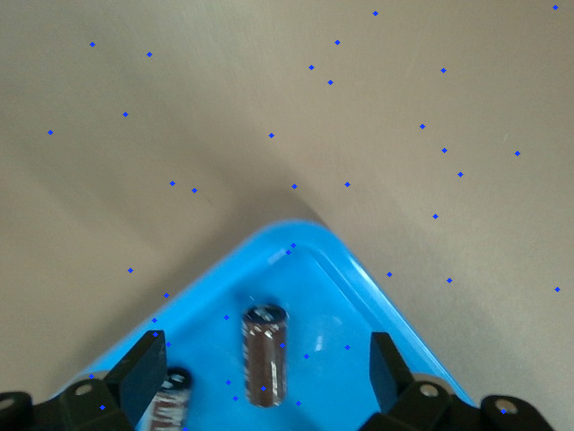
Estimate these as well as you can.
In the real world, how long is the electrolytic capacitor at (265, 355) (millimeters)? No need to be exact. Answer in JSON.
{"estimate_mm": 65}
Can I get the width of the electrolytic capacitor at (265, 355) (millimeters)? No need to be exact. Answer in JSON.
{"estimate_mm": 28}
